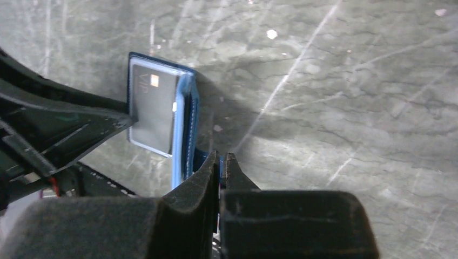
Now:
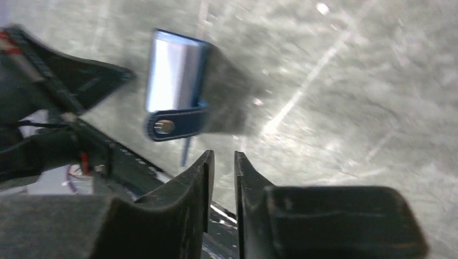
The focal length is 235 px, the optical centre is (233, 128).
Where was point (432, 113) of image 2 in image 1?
[385, 142]
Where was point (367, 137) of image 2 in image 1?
[326, 164]
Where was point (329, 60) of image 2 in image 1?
[283, 87]
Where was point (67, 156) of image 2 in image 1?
[37, 182]
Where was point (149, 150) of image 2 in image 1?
[119, 174]
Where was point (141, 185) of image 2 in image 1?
hidden
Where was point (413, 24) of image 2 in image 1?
[361, 53]
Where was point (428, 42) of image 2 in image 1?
[377, 72]
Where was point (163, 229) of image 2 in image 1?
on the gripper
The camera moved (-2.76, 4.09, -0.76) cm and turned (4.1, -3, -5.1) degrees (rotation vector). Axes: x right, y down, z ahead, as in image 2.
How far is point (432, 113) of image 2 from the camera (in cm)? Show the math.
In image 1: (385, 142)
Lens distortion: small
With the camera's turn undone = (385, 142) rotated by (-4.1, 3, 5.1) degrees = (402, 174)
Parallax in y = 174 - 113 = 61 px
Pixels from centre = 174 - 128 = 46 px
Depth = (focal length * move down - pixels from centre * move ahead) / parallax = (235 * 4.09 - 46 * (-0.76)) / 61 = (961.15 - (-34.96)) / 61 = 996.11 / 61 = 16.3 cm
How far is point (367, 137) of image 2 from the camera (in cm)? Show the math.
In image 1: (326, 164)
Lens distortion: small
With the camera's turn undone = (326, 164) rotated by (-4.1, 3, 5.1) degrees = (338, 191)
Parallax in y = 191 - 137 = 54 px
Pixels from centre = 191 - 128 = 63 px
Depth = (focal length * move down - pixels from centre * move ahead) / parallax = (235 * 4.09 - 63 * (-0.76)) / 54 = (961.15 - (-47.88)) / 54 = 1009.03 / 54 = 18.7 cm
